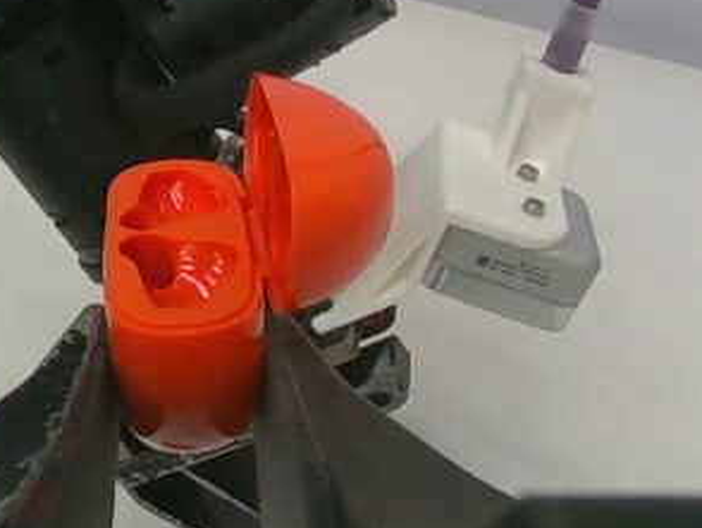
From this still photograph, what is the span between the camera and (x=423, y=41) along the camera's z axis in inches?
27.63

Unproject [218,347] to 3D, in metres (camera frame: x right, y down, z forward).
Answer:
(-0.016, 0.010, 0.109)

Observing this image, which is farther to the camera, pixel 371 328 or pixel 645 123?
pixel 645 123

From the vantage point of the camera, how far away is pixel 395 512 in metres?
0.075

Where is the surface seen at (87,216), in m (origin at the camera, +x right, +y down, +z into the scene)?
(-0.073, -0.013, 0.251)

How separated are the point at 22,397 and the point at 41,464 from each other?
0.020 m

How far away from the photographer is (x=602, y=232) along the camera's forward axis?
0.509m

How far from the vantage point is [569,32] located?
262mm

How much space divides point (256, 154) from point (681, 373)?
33.9 centimetres

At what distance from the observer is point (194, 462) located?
0.987ft

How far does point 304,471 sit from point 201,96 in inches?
6.10

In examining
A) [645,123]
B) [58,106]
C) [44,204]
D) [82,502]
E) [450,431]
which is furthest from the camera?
[645,123]

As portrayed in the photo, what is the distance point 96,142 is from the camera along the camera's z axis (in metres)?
0.239

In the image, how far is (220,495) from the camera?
1.020 feet

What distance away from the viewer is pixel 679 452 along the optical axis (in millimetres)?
391

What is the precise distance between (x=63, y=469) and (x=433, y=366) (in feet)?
1.159

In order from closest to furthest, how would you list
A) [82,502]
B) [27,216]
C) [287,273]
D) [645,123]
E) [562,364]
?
[82,502], [287,273], [562,364], [27,216], [645,123]

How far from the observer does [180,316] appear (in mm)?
109

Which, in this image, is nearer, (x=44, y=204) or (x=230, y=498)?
(x=44, y=204)

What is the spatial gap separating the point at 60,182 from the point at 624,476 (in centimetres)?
25.0

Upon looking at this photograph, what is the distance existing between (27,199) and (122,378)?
46.8 cm

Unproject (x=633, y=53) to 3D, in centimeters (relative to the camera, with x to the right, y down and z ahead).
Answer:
(20.3, -15.4, 71.1)

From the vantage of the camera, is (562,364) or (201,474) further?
(562,364)
